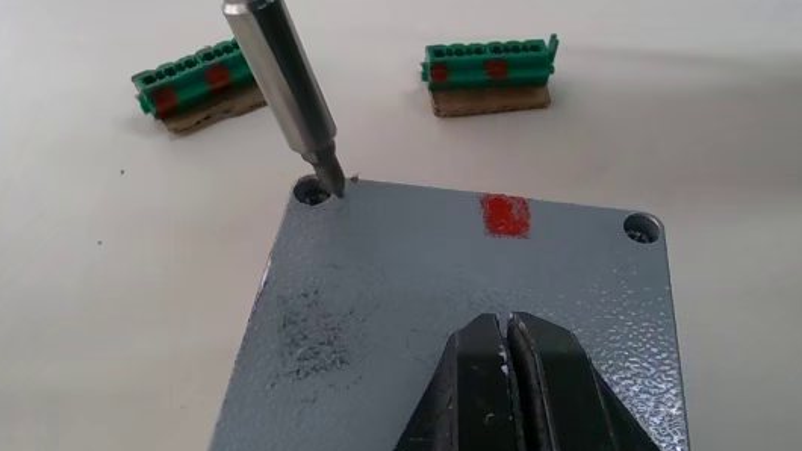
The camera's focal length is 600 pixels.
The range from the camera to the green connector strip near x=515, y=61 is 19.3 centimetres.
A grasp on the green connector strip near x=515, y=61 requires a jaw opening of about 1.4 centimetres.
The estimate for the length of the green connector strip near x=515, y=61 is 4.3 centimetres.
